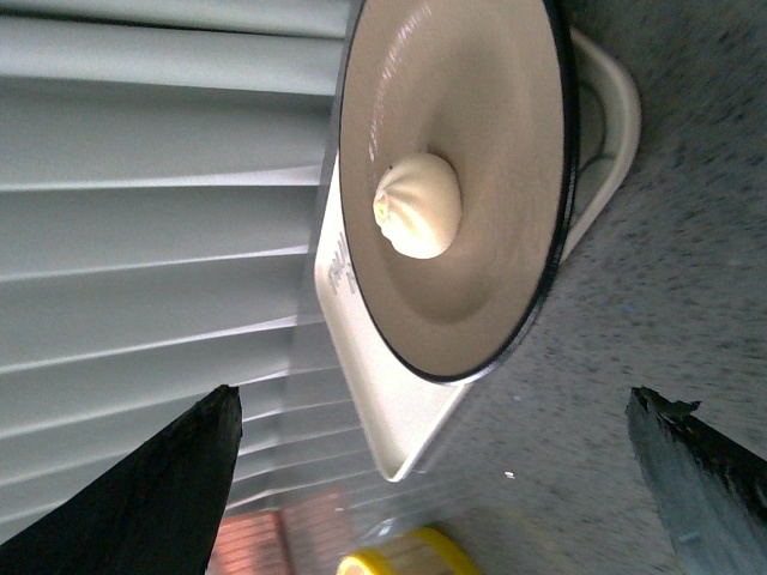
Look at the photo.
image from the wrist: is it up or down to get on the tan plate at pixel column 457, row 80
Answer:
up
If the hand keeps moving straight where it points, how far until the fingertips are level with the tan plate?
Answer:
187 mm
